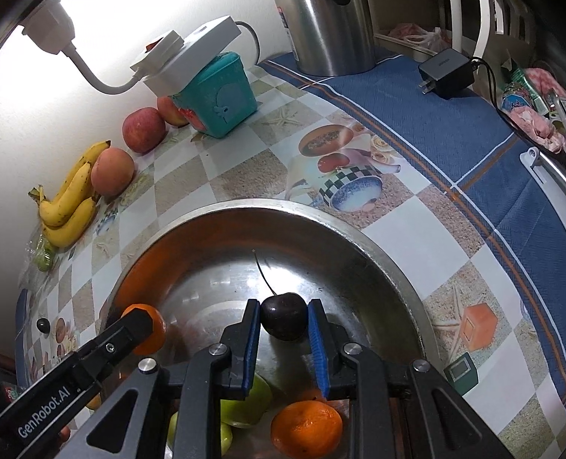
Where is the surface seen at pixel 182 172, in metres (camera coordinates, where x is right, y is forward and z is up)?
(-0.114, 0.240, 0.066)

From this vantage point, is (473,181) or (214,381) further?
(473,181)

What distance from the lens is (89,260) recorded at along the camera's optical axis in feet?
0.757

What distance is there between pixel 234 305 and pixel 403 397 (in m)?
0.120

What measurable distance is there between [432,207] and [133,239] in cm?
28.3

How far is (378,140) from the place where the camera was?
183mm

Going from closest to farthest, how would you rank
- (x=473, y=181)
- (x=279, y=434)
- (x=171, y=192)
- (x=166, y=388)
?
1. (x=166, y=388)
2. (x=279, y=434)
3. (x=473, y=181)
4. (x=171, y=192)

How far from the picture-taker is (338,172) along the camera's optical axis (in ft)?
0.581

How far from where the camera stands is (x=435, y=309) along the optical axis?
0.361 feet

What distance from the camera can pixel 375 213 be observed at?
0.152 metres

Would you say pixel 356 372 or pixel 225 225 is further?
pixel 225 225

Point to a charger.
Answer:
(446, 73)

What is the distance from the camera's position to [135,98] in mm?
296

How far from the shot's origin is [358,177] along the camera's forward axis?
0.170 metres

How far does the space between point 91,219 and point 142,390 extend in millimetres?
361

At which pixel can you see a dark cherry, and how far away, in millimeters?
[283,321], 116 millimeters

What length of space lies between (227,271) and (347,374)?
0.116 metres

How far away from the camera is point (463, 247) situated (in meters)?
0.121

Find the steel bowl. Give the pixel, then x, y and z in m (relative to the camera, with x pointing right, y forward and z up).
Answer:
(377,248), at (0.047, 0.107, -0.009)

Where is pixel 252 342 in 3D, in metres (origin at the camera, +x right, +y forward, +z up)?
(-0.012, 0.082, -0.044)
